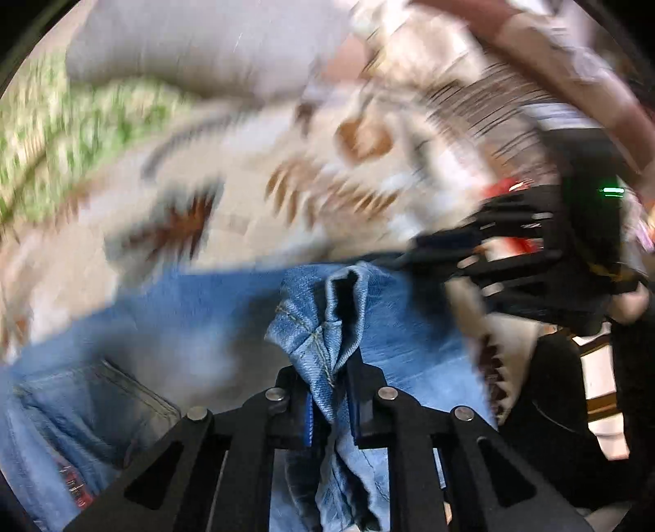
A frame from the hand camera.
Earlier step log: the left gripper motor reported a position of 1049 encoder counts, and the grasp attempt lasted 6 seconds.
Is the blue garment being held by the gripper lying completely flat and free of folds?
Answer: No, the garment is bunched and folded.
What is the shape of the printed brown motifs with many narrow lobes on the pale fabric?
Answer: Leaf-shaped, like fern fronds
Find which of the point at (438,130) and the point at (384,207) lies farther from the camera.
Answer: The point at (438,130), by depth.
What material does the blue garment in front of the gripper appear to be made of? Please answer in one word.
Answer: Denim
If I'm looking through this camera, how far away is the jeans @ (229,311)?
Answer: That's 16.0 cm.
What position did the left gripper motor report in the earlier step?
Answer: 1049 encoder counts
